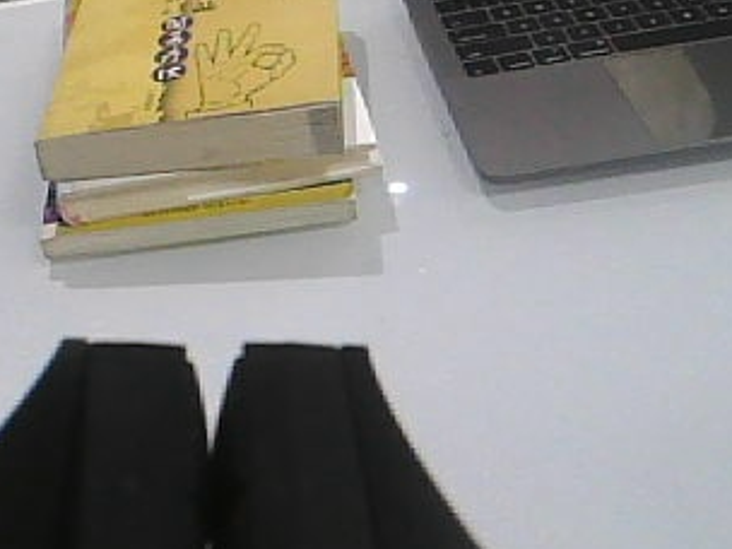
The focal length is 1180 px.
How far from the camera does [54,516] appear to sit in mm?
84

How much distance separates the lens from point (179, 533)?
86mm

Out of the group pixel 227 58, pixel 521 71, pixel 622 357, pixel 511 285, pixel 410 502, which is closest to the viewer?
pixel 410 502

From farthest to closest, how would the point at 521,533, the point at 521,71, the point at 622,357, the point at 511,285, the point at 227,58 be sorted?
1. the point at 521,71
2. the point at 227,58
3. the point at 511,285
4. the point at 622,357
5. the point at 521,533

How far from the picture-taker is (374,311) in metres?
0.523

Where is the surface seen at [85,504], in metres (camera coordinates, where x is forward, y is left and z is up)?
(0.088, 0.021, -0.017)

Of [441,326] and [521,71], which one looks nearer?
[441,326]

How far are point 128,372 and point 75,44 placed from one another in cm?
52.5

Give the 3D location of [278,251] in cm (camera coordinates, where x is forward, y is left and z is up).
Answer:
(55.9, 4.1, 1.1)

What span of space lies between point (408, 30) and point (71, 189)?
0.835ft

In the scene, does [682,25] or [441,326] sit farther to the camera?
[682,25]

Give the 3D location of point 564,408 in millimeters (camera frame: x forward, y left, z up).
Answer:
(475, -75, -50)

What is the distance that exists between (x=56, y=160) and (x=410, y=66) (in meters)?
0.230

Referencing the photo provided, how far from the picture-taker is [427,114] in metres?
0.639

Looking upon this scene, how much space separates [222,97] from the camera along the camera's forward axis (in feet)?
1.782

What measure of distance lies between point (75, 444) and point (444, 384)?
1.305 feet

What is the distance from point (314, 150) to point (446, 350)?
113mm

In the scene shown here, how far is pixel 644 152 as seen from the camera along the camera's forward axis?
58.3cm

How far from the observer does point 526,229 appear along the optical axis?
0.559 metres

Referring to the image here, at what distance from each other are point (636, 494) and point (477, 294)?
0.117 m

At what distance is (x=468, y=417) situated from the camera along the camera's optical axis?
475 millimetres

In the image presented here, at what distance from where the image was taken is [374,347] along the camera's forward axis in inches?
19.96

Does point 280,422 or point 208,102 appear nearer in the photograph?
point 280,422
